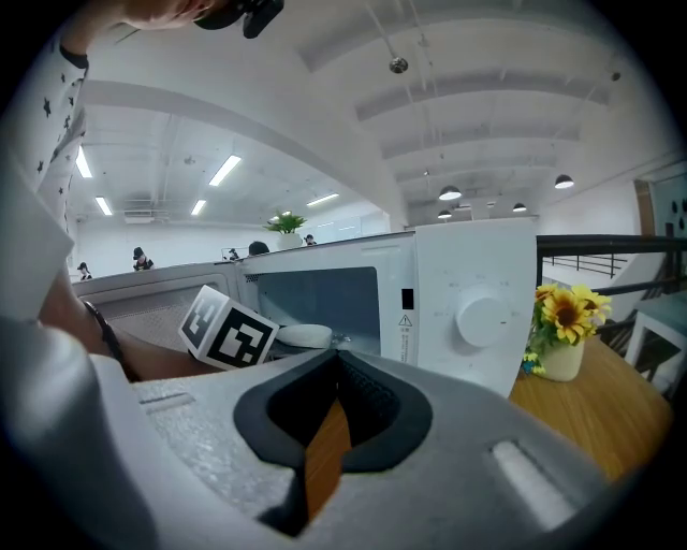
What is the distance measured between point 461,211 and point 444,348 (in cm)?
676.4

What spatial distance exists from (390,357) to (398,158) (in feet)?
15.704

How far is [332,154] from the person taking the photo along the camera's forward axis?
1866 millimetres

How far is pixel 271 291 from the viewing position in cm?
39.5

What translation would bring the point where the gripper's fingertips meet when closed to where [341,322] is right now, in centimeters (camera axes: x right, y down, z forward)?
(1.4, 9.8, 37.9)

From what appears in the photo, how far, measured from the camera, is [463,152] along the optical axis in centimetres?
295.6

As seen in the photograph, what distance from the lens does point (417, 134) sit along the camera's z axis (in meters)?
2.833

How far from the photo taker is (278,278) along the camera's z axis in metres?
0.416

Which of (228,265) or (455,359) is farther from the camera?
(228,265)

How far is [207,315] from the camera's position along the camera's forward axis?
0.423ft

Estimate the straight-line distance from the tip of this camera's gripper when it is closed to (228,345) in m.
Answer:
0.101

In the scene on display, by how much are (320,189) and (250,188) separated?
7.070ft

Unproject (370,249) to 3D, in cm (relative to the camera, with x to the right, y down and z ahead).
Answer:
(3.4, -2.6, 17.6)

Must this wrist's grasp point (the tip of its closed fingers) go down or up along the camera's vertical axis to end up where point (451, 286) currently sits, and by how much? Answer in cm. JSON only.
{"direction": "up", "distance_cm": 4.3}

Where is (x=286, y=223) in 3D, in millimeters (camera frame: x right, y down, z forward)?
(-125, -115, 361)

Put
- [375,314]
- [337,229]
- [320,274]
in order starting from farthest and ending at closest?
[337,229], [320,274], [375,314]

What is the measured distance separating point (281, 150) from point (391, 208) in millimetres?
3660

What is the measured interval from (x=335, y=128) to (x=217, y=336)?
2849 mm

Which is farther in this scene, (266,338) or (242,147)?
(242,147)

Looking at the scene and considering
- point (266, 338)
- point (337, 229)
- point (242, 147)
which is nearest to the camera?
point (266, 338)

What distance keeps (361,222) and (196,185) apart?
201.77 inches

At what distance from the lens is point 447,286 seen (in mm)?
115

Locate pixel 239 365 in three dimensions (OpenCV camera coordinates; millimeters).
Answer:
(-98, 91, 134)

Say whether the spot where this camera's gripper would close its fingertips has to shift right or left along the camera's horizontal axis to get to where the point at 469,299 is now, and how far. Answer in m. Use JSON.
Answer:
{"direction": "right", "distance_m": 0.102}

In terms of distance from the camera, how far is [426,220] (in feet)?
18.006

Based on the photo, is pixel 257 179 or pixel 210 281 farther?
pixel 257 179

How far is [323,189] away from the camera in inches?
189.36
